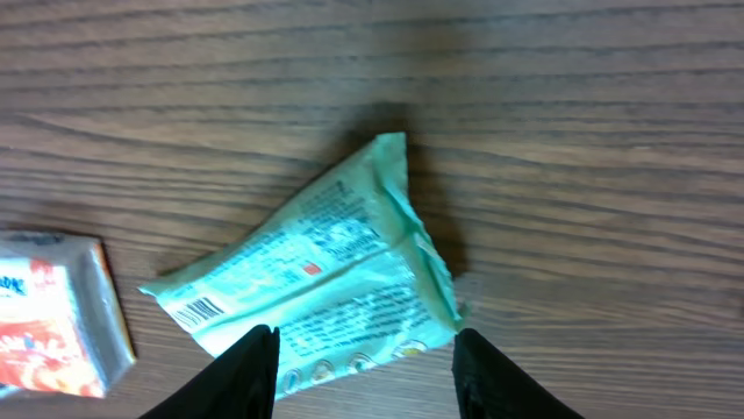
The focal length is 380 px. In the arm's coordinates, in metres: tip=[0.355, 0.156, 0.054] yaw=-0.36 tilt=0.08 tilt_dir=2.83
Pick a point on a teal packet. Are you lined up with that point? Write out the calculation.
Teal packet: pixel (337, 277)
Where the gripper would land: (376, 274)
Error right in the picture ≈ -0.013 m
Error up in the picture ≈ -0.004 m
Picture right, in the arm's axes = (cos(yaw), sin(yaw)) = (cos(-0.36), sin(-0.36)) = (0.936, -0.352)
Picture up, in the arm's axes = (-sin(yaw), cos(yaw)) = (0.352, 0.936)
Move = error right · picture right + error up · picture up = -0.013 · (0.936, -0.352) + (-0.004) · (0.352, 0.936) = (-0.014, 0.001) m
Target = tip + move = (0.355, 0.156) + (-0.014, 0.001) = (0.341, 0.157) m
Distance to move = √((-0.014)² + 0.001²) = 0.014 m
Lined up (within 0.02 m)? 0.014 < 0.02, so yes
